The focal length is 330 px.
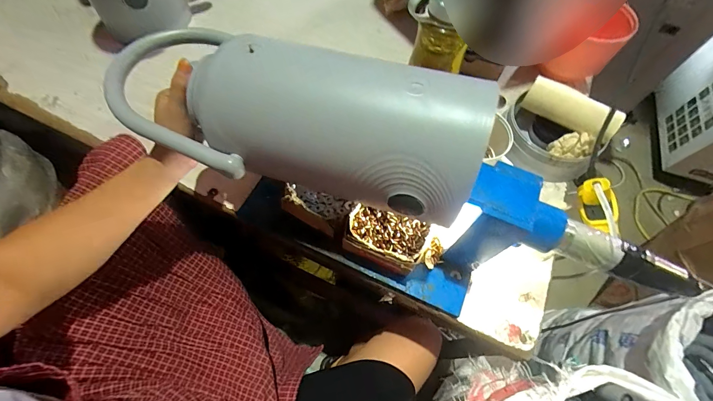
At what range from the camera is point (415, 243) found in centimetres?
44.0

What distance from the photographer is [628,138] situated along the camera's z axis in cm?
154.3

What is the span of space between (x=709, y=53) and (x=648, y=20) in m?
0.627

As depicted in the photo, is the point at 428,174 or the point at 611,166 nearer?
the point at 428,174

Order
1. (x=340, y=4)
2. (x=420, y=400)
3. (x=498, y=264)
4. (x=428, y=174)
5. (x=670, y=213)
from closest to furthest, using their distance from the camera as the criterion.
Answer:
(x=428, y=174), (x=498, y=264), (x=340, y=4), (x=420, y=400), (x=670, y=213)

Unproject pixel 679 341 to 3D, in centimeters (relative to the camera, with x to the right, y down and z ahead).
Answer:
(58.8, 25.7, 59.1)

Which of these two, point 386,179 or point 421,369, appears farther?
point 421,369

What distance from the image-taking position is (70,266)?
0.373m

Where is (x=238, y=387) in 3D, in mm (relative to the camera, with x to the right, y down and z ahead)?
(-176, 280, 487)

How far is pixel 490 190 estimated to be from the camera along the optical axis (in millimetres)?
342

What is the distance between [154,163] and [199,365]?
1.038 ft

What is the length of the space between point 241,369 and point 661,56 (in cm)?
144.3

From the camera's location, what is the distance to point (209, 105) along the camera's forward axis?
14.70 inches

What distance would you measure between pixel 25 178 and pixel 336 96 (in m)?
0.672

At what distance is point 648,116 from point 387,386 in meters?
1.831

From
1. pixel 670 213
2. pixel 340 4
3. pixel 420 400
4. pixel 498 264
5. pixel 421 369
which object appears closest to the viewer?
pixel 498 264

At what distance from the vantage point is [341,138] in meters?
0.345

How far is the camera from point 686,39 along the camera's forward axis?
979 mm

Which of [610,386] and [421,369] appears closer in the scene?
[610,386]

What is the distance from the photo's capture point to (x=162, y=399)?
40.3cm

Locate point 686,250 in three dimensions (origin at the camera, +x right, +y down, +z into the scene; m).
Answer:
(0.863, 0.130, 0.851)

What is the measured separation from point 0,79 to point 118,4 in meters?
0.287

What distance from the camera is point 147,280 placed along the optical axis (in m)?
0.485
